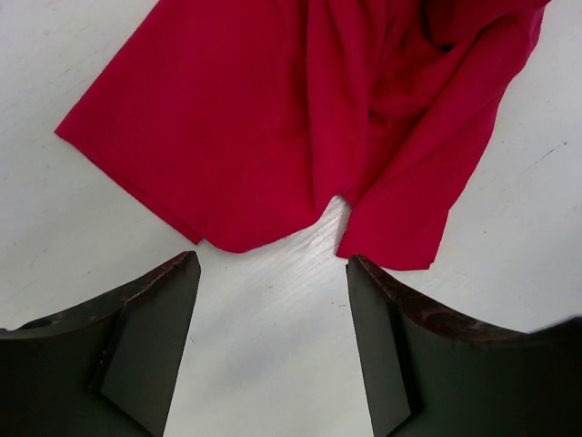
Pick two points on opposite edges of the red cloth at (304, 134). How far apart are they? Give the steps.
Physical size ≈ 28.0 cm
Edge pixels: (59, 134), (489, 134)
Size in the image = 489 - 59 = 430 px
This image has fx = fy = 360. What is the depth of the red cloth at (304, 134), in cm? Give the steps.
Depth = focal length * physical size / size in the image = 360 * 28.0 / 430 = 23.4 cm
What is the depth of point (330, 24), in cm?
21.1
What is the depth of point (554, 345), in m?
0.04
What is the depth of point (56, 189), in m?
0.23
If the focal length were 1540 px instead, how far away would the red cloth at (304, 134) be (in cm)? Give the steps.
Depth = focal length * physical size / size in the image = 1540 * 28.0 / 430 = 100.3 cm
